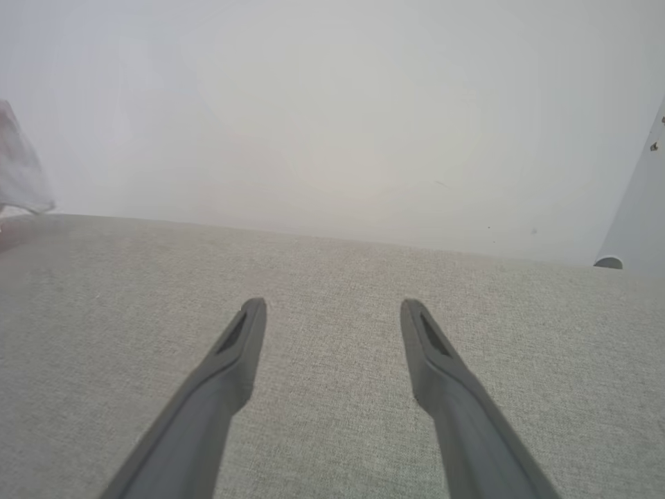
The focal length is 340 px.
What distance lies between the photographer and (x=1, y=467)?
0.17 meters

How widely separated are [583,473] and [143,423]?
22.6cm

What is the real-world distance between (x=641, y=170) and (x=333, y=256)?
49.6 cm

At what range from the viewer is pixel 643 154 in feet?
1.62

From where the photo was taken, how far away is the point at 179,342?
237mm

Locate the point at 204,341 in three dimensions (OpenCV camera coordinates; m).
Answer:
(-0.089, 0.064, 0.237)

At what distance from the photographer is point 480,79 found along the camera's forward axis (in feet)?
1.44

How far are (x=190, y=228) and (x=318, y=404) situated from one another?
0.30 metres

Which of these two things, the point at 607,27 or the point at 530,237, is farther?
the point at 530,237

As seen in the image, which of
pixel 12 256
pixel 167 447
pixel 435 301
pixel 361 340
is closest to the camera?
pixel 167 447

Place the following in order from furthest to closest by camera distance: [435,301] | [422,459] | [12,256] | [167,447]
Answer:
1. [12,256]
2. [435,301]
3. [422,459]
4. [167,447]

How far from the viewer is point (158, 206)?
661 mm

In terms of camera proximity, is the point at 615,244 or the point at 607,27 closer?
the point at 607,27

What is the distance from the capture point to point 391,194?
0.54 meters

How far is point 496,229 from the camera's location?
1.744 ft

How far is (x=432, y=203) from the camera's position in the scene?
53.4 centimetres

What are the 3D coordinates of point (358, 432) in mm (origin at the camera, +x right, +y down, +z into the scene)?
(13, 95, 180)

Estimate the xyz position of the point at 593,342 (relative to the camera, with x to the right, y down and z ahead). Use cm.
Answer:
(18.0, 6.4, 23.7)

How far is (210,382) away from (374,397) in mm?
142

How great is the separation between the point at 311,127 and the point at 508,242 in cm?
35.1

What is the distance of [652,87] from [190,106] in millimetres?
628

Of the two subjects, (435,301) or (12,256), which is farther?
(12,256)

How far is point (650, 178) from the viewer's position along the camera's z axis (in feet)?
1.66
